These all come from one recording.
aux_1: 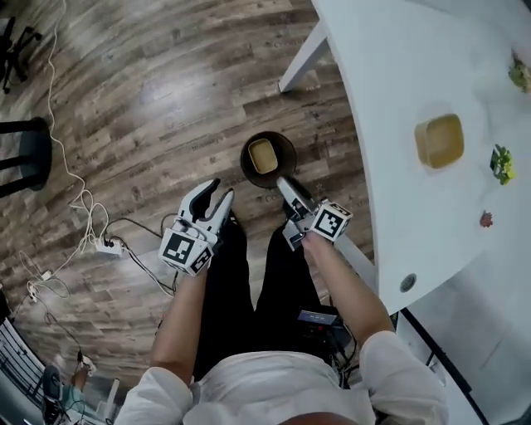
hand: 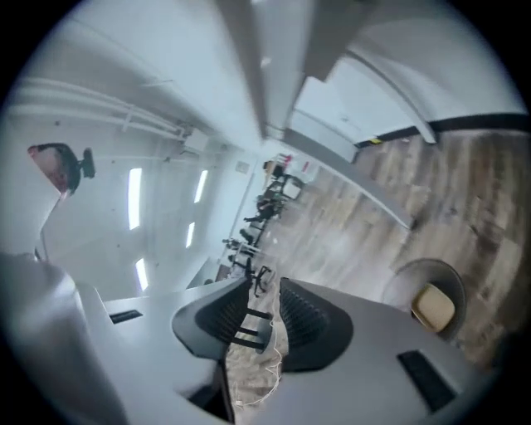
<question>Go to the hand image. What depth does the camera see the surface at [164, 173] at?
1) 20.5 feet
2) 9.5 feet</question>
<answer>2) 9.5 feet</answer>
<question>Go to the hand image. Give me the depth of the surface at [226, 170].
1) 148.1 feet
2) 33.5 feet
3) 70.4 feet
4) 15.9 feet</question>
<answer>4) 15.9 feet</answer>
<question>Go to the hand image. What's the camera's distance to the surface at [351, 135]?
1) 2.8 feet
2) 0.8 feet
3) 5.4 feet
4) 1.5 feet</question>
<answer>1) 2.8 feet</answer>
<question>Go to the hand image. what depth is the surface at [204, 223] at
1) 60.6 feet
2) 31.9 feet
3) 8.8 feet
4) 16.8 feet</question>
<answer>4) 16.8 feet</answer>
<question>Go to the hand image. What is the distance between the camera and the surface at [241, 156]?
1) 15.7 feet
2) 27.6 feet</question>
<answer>1) 15.7 feet</answer>
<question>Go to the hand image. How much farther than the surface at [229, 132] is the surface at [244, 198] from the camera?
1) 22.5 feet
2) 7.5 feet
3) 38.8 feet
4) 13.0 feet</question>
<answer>2) 7.5 feet</answer>
